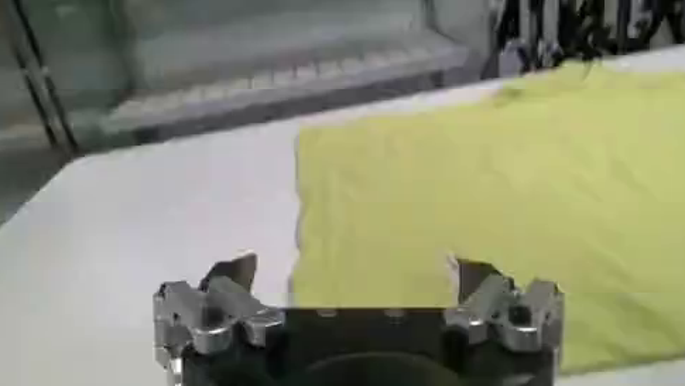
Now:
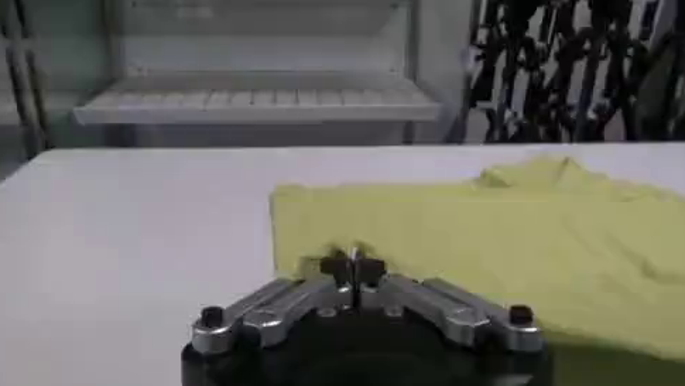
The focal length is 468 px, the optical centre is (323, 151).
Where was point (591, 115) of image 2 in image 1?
[632, 31]
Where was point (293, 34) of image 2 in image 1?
[302, 7]
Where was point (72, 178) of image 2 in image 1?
[104, 186]
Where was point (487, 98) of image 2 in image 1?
[516, 34]
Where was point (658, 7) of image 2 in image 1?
out of view
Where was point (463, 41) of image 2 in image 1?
out of view
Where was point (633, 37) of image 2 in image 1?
out of view
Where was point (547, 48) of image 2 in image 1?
out of view
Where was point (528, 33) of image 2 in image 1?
out of view
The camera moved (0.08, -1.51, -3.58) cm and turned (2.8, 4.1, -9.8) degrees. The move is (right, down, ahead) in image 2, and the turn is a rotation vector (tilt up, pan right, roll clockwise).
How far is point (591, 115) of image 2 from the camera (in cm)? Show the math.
Match in image 1: (632, 31)
Lens distortion: small
Corrected for the turn = (632, 31) rotated by (-2.8, -4.1, 9.8) degrees = (597, 108)
Parallax in y = 108 − 115 = -7 px, too small to triangulate
Estimated depth ≈ 143.7 cm
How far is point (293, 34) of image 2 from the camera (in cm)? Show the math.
Match in image 1: (302, 7)
Lens distortion: small
Corrected for the turn = (302, 7) rotated by (-2.8, -4.1, 9.8) degrees = (292, 27)
Parallax in y = 27 − 34 = -7 px, too small to triangulate
Estimated depth ≈ 144.5 cm
